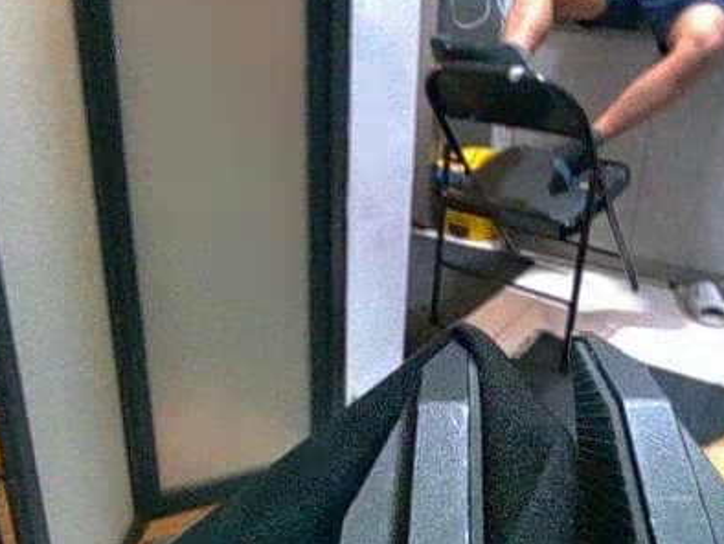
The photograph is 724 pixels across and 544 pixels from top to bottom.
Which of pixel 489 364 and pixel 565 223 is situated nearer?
pixel 489 364

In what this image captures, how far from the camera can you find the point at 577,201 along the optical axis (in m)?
1.560

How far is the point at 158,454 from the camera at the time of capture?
3.861ft

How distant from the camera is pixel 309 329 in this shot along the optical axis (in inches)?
47.38

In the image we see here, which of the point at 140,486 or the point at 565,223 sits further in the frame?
the point at 565,223

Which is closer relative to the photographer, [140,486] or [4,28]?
[4,28]

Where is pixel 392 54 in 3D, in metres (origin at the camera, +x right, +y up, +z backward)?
(0.048, 0.340, -1.157)

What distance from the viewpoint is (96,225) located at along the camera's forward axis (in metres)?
0.995

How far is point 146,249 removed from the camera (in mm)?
1047

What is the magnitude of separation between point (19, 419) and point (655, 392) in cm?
84.3

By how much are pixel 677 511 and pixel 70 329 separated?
0.961m

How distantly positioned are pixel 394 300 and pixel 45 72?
0.687m

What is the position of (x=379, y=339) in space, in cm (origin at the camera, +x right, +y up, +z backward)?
(3.3, -11.8, -133.2)

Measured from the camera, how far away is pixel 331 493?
109 millimetres

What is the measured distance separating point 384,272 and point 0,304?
64.6 centimetres

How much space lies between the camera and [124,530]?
3.765 feet

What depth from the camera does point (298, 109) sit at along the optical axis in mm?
1068

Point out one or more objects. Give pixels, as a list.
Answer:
- black folding chair [519, 162]
